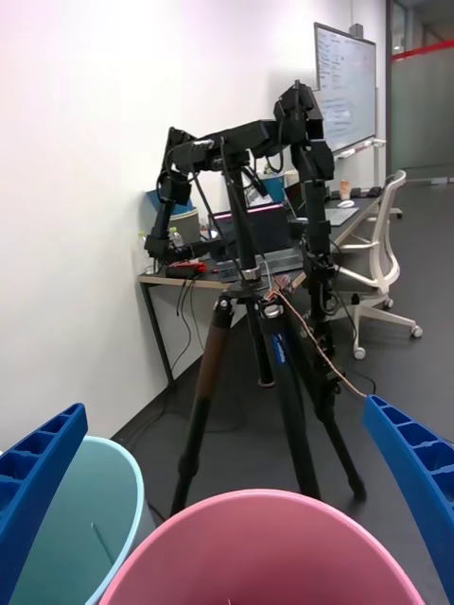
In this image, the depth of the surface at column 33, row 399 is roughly 1.4 m.
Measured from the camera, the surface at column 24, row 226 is 1.3 m away.
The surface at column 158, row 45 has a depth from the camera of 1.7 m.
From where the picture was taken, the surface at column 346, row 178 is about 3.6 m away.
